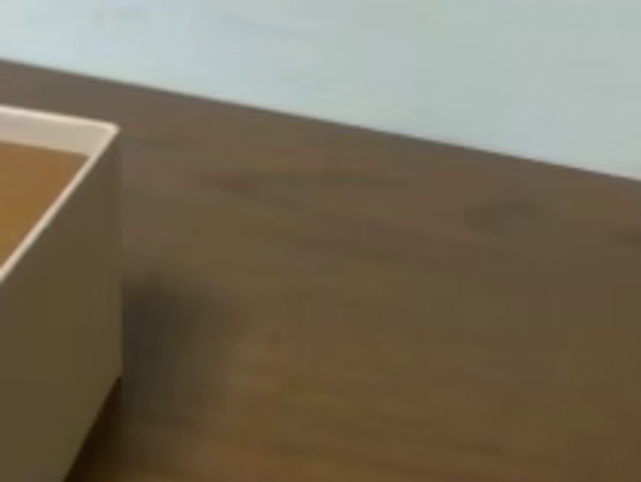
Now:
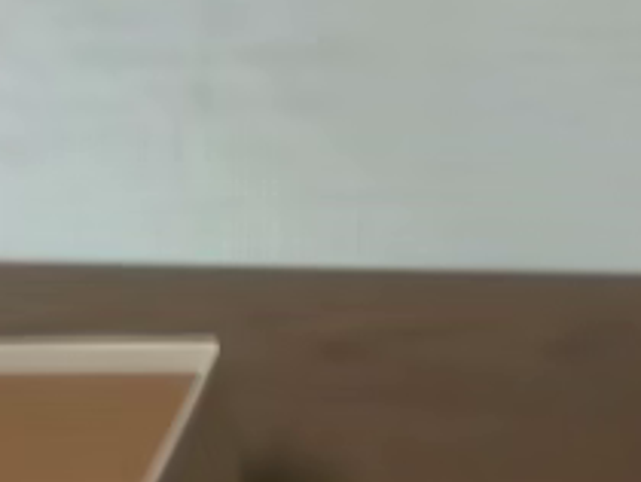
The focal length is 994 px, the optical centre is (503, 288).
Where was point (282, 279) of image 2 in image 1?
[186, 108]
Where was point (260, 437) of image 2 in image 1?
[143, 257]
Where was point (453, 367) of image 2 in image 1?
[357, 222]
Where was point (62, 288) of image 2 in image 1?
out of view
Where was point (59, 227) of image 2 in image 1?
out of view
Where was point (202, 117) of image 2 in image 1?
out of view
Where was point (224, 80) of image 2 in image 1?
out of view
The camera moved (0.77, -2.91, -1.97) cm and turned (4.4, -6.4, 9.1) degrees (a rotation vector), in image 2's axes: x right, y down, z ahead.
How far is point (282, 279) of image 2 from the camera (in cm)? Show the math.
Same point in image 1: (186, 108)
Lens distortion: small
Without the rotation = (186, 108) rotated by (-4.4, 6.4, -9.1) degrees = (289, 231)
Shift in y = 231 - 279 = -48 px
Pixels from centre = 231 - 288 = -57 px
Depth = (focal length × move down - pixels from centre × move ahead) / shift = (994 × (-2.91) - (-57) × (-1.97)) / (-48) = (-2892.54 - 112.29) / (-48) = -3004.83 / (-48) = 62.6 cm
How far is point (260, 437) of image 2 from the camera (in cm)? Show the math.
Same point in image 1: (143, 257)
Lens distortion: small
Without the rotation = (143, 257) rotated by (-4.4, 6.4, -9.1) degrees = (269, 380)
Shift in y = 380 - 437 = -57 px
Pixels from centre = 380 - 288 = 92 px
Depth = (focal length × move down - pixels from centre × move ahead) / shift = (994 × (-2.91) - 92 × (-1.97)) / (-57) = (-2892.54 - (-181.24)) / (-57) = -2711.3 / (-57) = 47.6 cm
